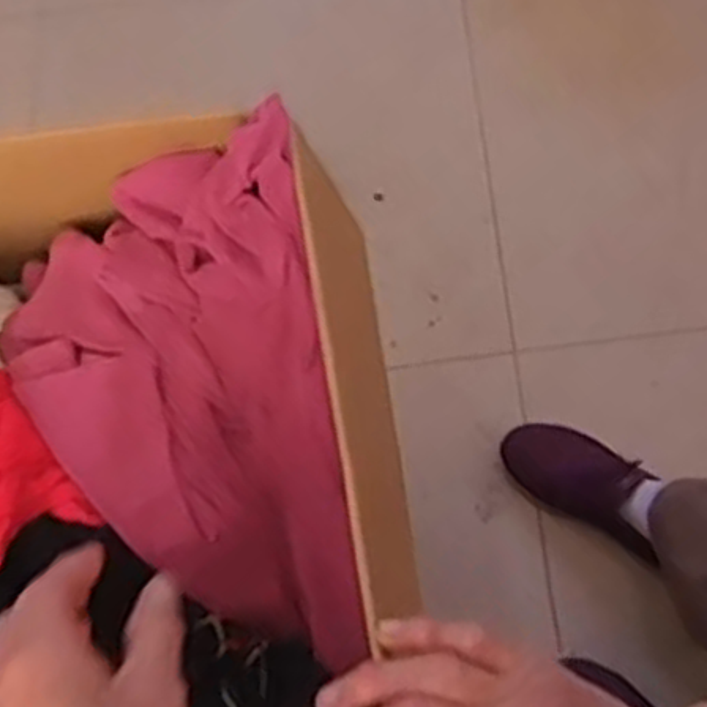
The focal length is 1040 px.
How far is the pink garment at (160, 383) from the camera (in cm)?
52.1
